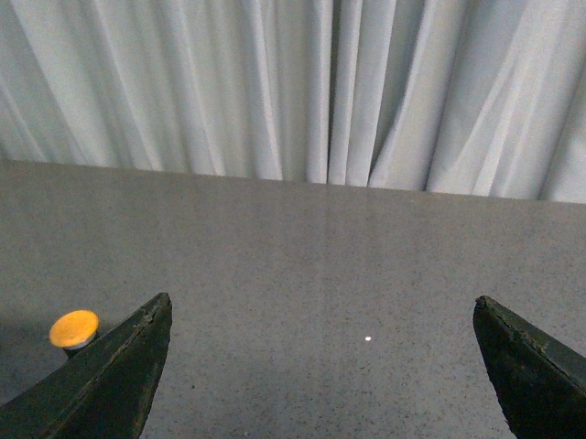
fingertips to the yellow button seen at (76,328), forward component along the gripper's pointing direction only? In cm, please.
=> About 14.8 cm, forward only.
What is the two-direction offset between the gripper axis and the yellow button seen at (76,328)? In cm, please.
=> It's 19.5 cm left and 16.5 cm down in the gripper's frame.
